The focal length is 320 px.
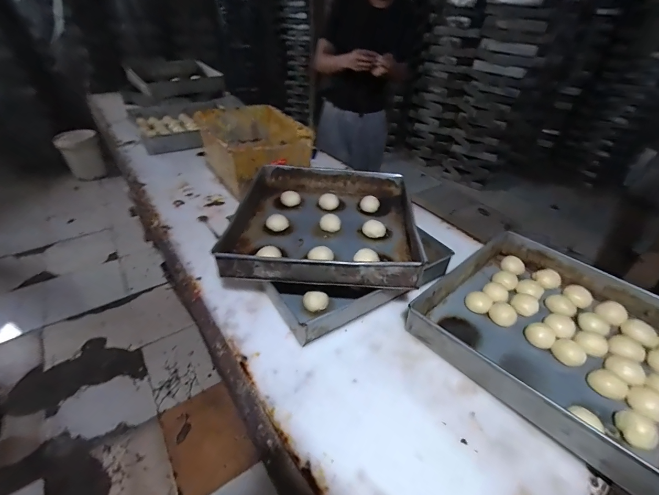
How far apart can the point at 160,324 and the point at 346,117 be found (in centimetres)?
152.5

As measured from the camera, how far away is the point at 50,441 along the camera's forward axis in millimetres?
1241

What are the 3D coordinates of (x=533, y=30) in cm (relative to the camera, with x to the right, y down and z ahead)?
(138.6, -147.1, 220.6)

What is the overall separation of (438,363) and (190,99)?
1.83 meters

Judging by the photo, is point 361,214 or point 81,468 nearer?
point 361,214

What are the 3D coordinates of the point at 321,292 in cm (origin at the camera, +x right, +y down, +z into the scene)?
(-1.8, 9.9, 70.9)

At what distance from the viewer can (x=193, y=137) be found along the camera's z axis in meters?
1.28

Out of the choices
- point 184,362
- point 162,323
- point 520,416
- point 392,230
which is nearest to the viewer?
point 520,416

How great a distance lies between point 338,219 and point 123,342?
1525 mm

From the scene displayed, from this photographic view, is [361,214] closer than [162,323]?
Yes

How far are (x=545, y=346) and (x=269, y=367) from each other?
0.53 meters

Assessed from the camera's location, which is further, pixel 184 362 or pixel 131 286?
pixel 131 286

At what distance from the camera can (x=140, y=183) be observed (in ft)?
3.57

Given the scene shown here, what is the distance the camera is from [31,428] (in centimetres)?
131.4

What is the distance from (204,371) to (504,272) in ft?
4.41

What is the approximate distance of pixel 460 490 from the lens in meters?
0.45

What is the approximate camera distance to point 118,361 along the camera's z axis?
153.2 centimetres

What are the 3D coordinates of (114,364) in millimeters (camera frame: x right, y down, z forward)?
(-1003, 546, 1515)

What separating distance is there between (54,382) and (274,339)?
1.45 meters

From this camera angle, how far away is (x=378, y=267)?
0.60m

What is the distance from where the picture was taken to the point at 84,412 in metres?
1.37

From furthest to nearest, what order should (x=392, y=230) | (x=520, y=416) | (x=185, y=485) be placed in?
(x=185, y=485)
(x=392, y=230)
(x=520, y=416)

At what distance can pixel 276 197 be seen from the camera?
911 millimetres
